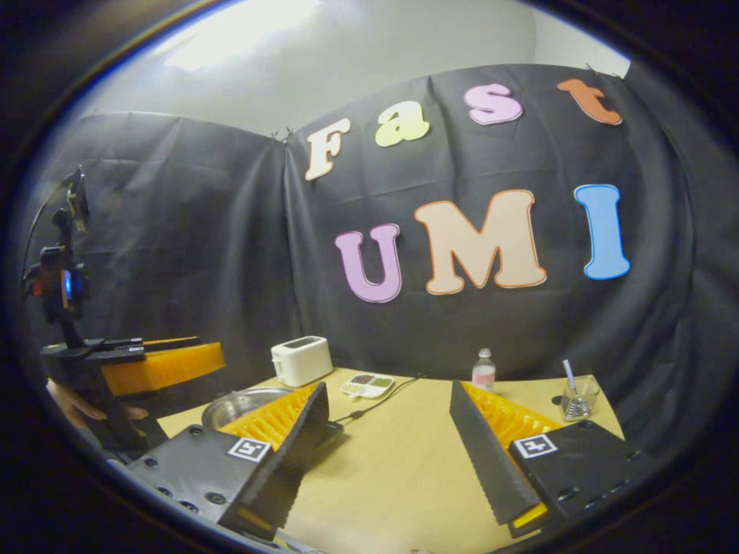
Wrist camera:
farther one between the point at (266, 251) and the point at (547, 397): the point at (266, 251)
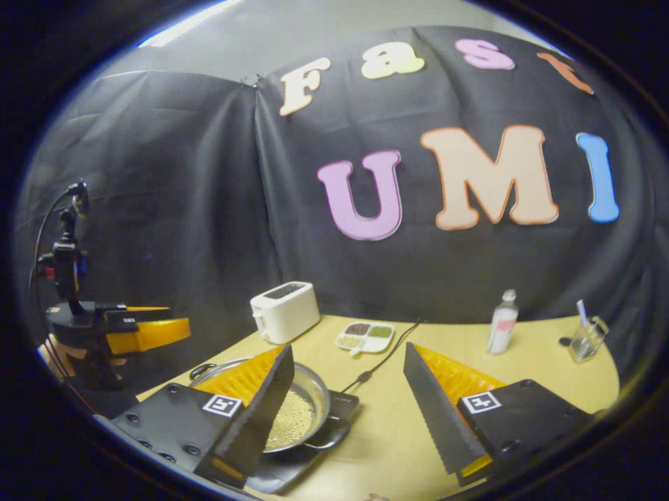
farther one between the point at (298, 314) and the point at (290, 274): the point at (290, 274)
